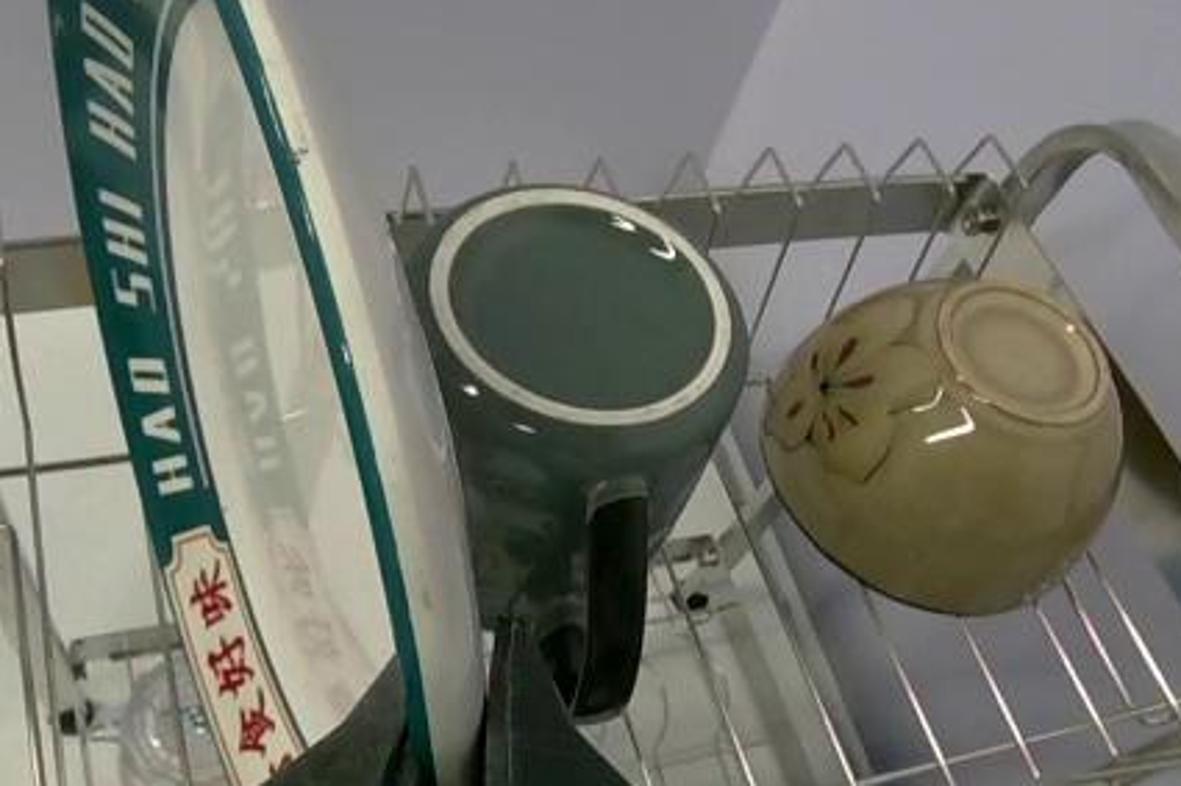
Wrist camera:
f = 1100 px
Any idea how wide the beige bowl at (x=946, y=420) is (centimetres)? Probably around 10.2 cm.
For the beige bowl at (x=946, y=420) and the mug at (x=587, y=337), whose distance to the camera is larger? It's the beige bowl.
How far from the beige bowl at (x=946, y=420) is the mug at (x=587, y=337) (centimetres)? About 11.9 cm.
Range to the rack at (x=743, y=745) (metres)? Its depth is about 0.655 m.
